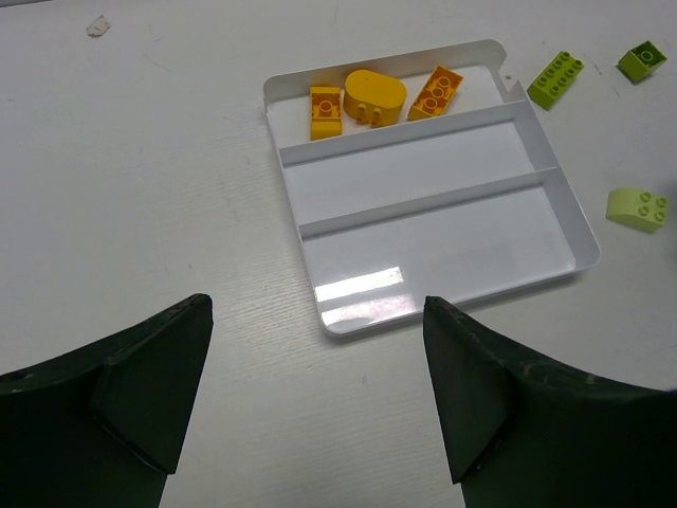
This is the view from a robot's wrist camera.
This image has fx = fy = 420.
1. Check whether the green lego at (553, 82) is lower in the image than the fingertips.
no
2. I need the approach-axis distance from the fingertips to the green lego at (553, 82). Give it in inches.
14.0 in
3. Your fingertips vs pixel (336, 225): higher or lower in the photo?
lower
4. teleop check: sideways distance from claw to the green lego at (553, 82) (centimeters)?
24.8 cm right
